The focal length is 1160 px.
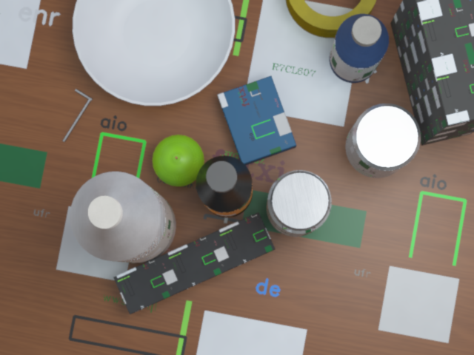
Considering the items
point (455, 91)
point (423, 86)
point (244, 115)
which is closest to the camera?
point (455, 91)

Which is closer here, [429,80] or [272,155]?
[429,80]

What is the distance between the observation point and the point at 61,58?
1.38 meters

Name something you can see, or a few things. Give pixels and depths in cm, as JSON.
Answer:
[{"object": "box", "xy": [194, 263], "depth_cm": 132.4}, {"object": "bottle", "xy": [121, 219], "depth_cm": 107.1}]

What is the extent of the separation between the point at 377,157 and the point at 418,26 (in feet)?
0.49

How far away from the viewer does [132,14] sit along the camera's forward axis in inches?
54.39

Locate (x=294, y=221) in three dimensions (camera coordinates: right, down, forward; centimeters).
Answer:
(6.0, 4.6, 122.1)

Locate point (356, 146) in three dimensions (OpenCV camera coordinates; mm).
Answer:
(130, -34, 1260)

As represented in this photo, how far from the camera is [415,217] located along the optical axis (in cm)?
136.0

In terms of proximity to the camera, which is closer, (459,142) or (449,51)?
(449,51)

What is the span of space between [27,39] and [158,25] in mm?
158

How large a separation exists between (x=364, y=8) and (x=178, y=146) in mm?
267

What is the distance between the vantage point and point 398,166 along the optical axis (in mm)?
1258

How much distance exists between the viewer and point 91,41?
4.457 ft

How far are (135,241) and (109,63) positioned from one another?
32.4 cm

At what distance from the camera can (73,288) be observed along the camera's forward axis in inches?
53.55

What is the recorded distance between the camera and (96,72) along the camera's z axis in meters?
1.34

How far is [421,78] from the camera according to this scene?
1262mm
